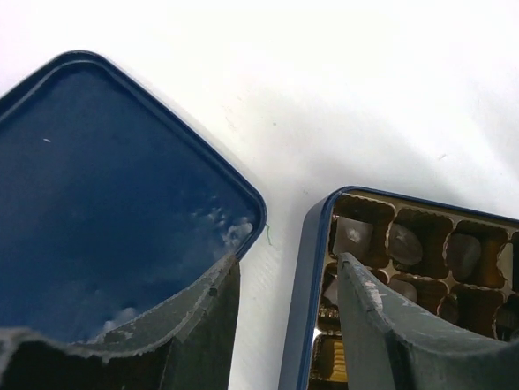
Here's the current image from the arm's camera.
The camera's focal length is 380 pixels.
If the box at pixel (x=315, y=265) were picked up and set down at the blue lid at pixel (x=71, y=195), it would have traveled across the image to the left.
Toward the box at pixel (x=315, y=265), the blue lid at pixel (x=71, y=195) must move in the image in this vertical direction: down.
